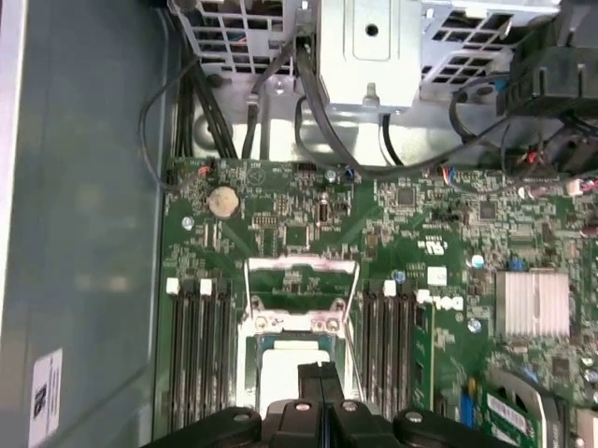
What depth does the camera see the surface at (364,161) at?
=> 26.7 centimeters.
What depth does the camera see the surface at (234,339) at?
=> 24.2 centimeters.
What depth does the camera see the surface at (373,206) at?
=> 25.2 centimeters.
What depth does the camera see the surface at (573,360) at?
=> 25.1 centimeters.
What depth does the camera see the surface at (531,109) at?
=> 20.0 centimeters.
